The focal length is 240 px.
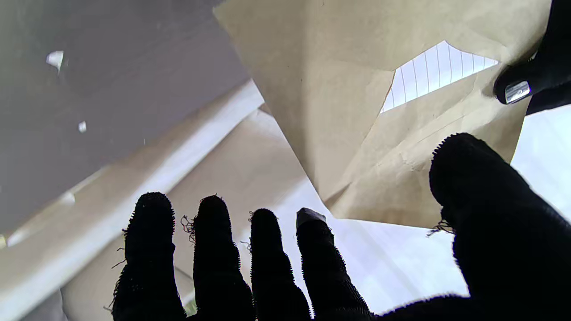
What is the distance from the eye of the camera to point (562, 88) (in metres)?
0.17

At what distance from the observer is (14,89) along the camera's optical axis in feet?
0.67

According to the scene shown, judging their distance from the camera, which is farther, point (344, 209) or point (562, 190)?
point (562, 190)

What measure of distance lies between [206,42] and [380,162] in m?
0.28

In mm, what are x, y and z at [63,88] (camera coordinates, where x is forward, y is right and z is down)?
(238, -216, -71)

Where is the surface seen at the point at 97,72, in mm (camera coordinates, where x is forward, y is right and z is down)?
(249, -190, -91)

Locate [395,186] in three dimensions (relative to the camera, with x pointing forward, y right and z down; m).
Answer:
(0.188, 0.087, 0.020)

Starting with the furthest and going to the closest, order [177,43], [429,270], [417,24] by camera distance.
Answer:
[429,270] → [177,43] → [417,24]

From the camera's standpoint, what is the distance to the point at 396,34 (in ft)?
0.45

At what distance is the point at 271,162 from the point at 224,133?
0.13 meters

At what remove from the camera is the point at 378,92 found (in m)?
0.15

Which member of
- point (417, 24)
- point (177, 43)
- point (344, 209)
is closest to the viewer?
point (417, 24)

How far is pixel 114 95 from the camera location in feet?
0.97

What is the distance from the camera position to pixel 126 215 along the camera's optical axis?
0.55m

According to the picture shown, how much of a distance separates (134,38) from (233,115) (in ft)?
1.11

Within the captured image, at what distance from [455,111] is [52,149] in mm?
435

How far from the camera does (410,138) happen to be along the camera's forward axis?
16.9 centimetres

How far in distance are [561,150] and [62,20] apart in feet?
3.56

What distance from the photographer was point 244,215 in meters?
0.56

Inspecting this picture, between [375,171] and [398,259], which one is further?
[398,259]

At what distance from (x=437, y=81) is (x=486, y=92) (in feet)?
0.15

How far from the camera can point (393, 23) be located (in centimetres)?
13.3

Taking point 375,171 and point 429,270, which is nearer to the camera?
point 375,171
